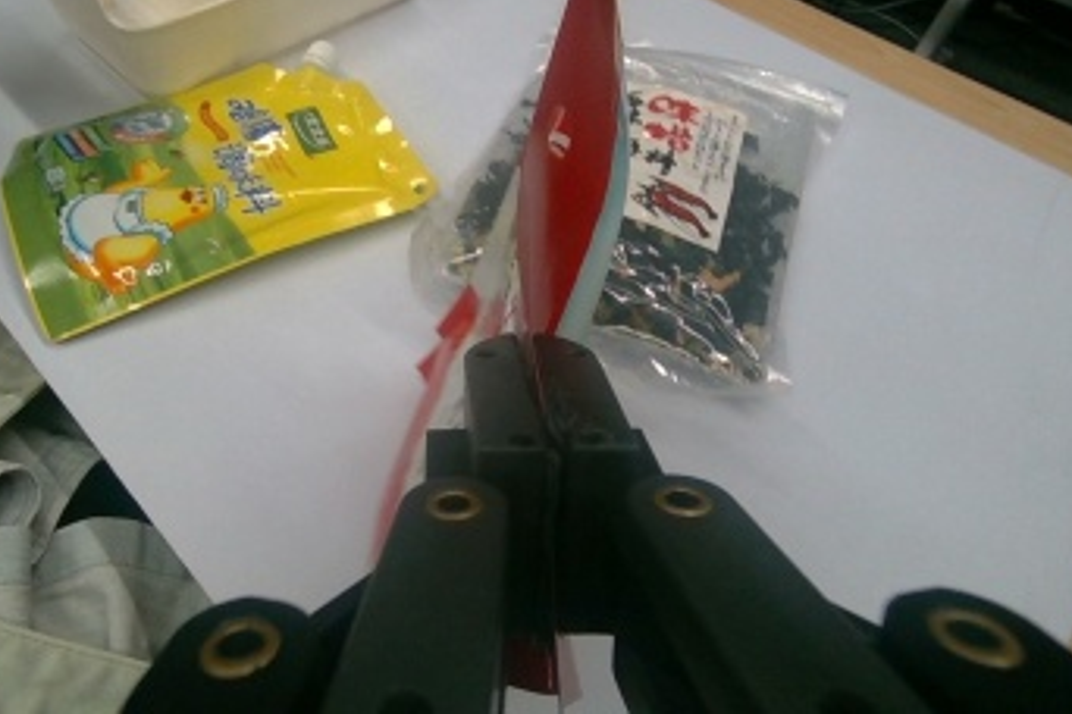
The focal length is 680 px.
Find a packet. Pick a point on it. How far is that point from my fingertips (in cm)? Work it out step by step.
Where the fingertips would meet: at (519, 390), depth ≈ 11.2 cm
Packet: at (220, 173), depth ≈ 35.0 cm
Forward = object depth - fingertip depth = 35.0 - 11.2 = 23.8 cm
Right of the fingertips ≈ -13.5 cm
Down from the fingertips ≈ -9.5 cm
Straight-line distance = √(forward² + right² + down²) = √(23.8² + (-13.5)² + (-9.5)²) = 29.0 cm
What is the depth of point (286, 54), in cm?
43.5
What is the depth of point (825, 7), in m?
1.68
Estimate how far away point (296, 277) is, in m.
0.34
